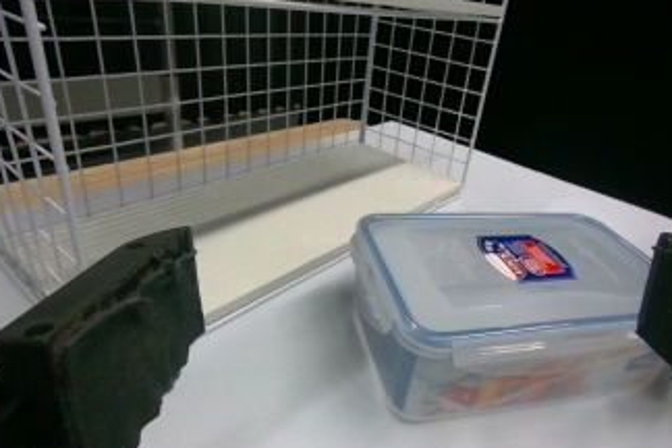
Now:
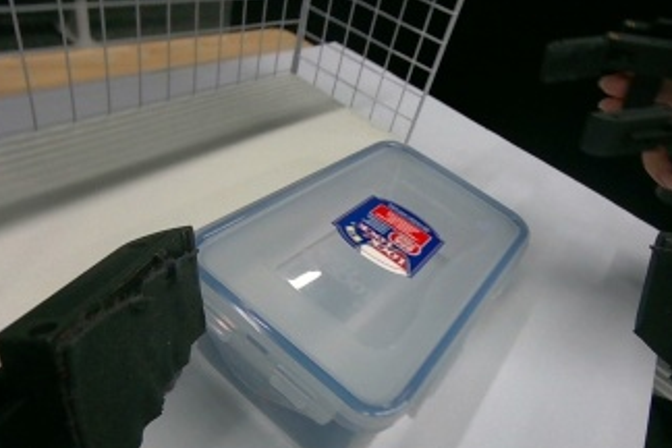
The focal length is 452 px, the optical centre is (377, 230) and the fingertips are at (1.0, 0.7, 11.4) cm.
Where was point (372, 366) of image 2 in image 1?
[441, 311]
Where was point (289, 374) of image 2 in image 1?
[380, 294]
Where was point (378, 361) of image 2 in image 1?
[448, 311]
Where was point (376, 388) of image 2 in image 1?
[433, 322]
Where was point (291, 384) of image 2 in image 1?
[378, 301]
